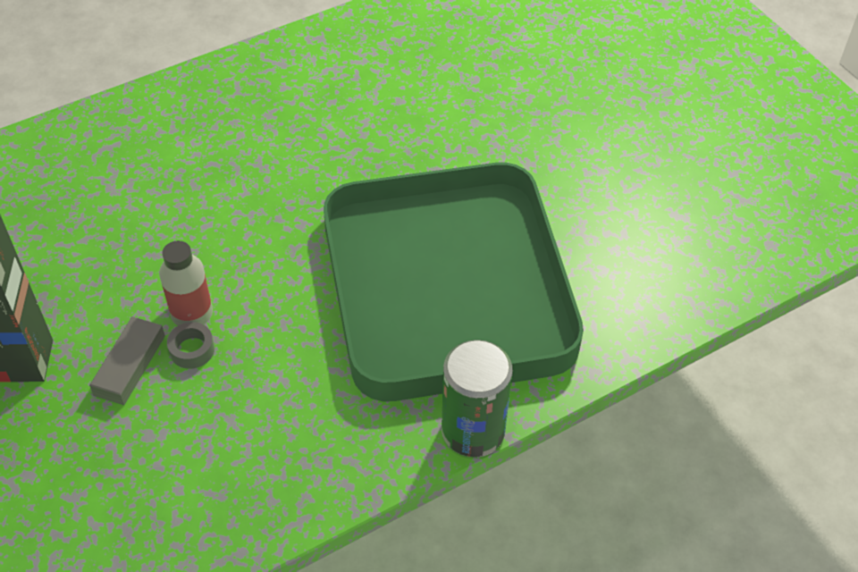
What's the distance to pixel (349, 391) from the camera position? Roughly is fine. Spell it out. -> Four feet
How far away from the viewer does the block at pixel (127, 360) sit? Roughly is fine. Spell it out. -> Four feet
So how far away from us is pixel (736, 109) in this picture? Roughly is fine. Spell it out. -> Five feet
